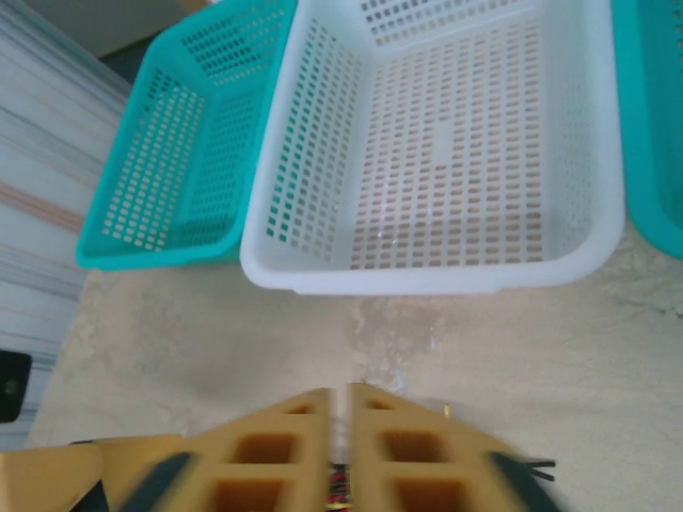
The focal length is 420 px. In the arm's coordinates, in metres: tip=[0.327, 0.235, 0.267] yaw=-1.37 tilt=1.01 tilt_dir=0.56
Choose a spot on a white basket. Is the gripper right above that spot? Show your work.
White basket: pixel (442, 149)
Where the gripper would land: (519, 440)
Error right in the image ≈ -0.026 m
Error up in the image ≈ 0.255 m
Image right, in the arm's axes = (cos(yaw), sin(yaw)) = (cos(-1.37), sin(-1.37)) = (0.199, -0.980)
Image up, in the arm's axes = (-sin(yaw), cos(yaw)) = (0.980, 0.199)
Move = error right × image right + error up × image up = -0.026 × (0.199, -0.980) + 0.255 × (0.980, 0.199) = (0.245, 0.076) m
Goal = tip + move = (0.327, 0.235) + (0.245, 0.076) = (0.572, 0.311) m
Distance to move = √(0.245² + 0.076²) = 0.257 m
Lined up (within 0.02 m)? 0.257 ≥ 0.02, so no
